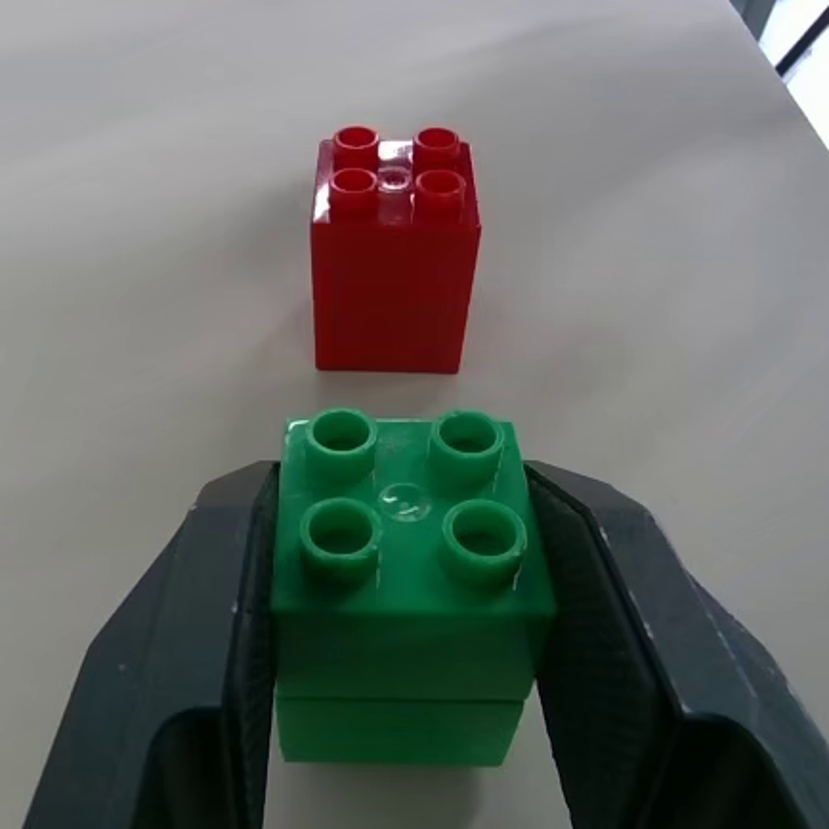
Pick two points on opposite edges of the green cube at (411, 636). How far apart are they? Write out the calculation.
True size ≈ 4.5 cm
Edge pixels: (410, 763), (415, 421)
Size in the image = sqrt((415 - 410)^2 + (763 - 421)^2) = 342 px
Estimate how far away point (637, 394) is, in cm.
15.8
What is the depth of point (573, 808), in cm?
7.8
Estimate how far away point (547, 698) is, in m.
0.09
